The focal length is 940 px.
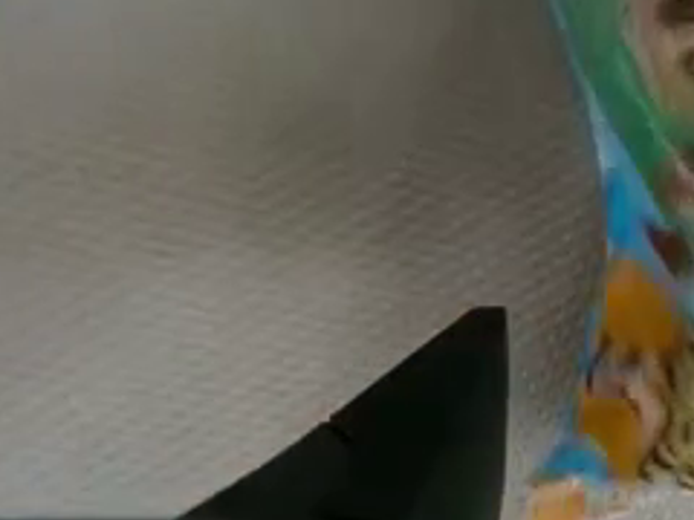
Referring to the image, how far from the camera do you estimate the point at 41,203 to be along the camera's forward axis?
4.79 inches

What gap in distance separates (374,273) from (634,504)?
0.149 feet

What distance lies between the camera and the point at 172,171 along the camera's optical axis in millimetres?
121

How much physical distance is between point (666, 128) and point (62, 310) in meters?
0.079

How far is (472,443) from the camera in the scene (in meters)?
0.082

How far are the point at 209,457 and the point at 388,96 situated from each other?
0.058m

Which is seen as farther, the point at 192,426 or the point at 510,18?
the point at 192,426

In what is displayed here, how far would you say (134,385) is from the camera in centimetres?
13.4

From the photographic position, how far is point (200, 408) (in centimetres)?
13.6

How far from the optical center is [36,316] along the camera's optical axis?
0.128 m

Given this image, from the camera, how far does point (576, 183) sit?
0.413 feet

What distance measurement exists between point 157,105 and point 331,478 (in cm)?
6.2

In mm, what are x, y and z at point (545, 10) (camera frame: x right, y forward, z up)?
(25, 115, 32)

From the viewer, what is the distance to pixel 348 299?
13.1 centimetres

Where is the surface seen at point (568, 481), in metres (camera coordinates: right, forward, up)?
(0.029, 0.121, -0.029)

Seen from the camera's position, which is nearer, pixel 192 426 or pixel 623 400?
pixel 623 400

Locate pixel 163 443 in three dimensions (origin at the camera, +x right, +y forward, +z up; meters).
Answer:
(-0.024, 0.138, -0.025)

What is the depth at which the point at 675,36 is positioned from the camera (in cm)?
9.1

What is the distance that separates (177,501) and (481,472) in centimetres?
6.7

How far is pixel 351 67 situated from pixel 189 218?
28mm
